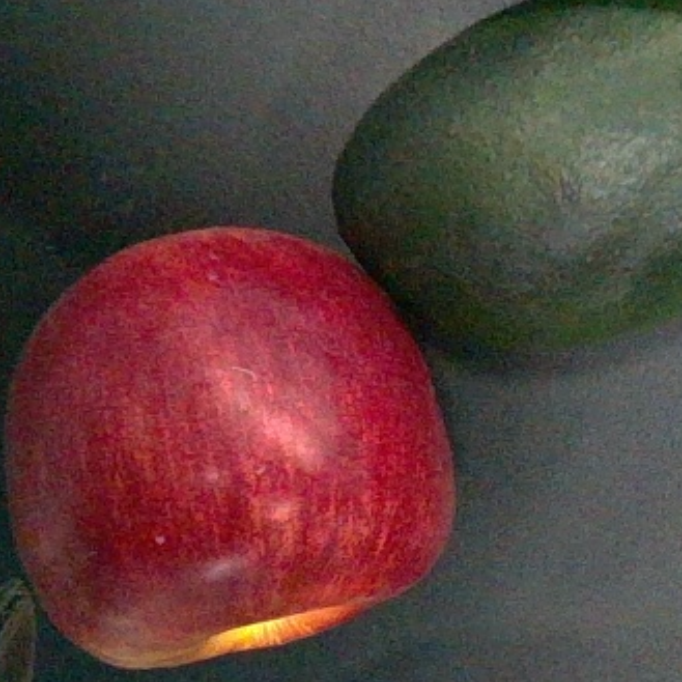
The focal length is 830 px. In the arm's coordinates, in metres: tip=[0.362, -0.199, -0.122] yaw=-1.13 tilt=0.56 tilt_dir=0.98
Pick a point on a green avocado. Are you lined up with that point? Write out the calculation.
Green avocado: pixel (637, 133)
Going straight down, the gripper lands at: (407, 574)
Error right in the image ≈ 0.030 m
Error up in the image ≈ 0.064 m
Image right, in the arm's axes = (cos(yaw), sin(yaw)) = (cos(-1.13), sin(-1.13)) = (0.427, -0.904)
Image up, in the arm's axes = (-sin(yaw), cos(yaw)) = (0.904, 0.427)
Move = error right × image right + error up × image up = 0.030 × (0.427, -0.904) + 0.064 × (0.904, 0.427) = (0.071, 0.000) m
Goal = tip + move = (0.362, -0.199) + (0.071, 0.000) = (0.433, -0.199) m
Distance to move = √(0.071² + 0.000²) = 0.071 m
Lined up (within 0.02 m)? 0.071 ≥ 0.02, so no
